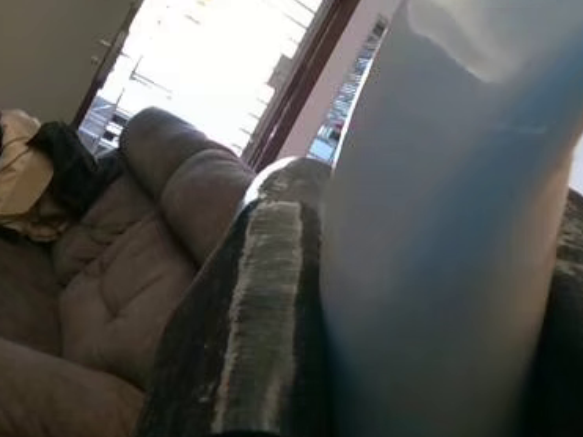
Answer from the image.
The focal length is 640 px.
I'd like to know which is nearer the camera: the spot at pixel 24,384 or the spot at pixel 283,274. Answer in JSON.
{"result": "spot at pixel 283,274"}
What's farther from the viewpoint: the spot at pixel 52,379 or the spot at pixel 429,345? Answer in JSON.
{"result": "spot at pixel 52,379"}
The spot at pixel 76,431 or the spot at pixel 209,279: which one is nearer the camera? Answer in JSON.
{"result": "spot at pixel 209,279"}
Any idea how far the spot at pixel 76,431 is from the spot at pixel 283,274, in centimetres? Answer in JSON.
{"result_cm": 92.2}
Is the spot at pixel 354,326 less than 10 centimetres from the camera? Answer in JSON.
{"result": true}
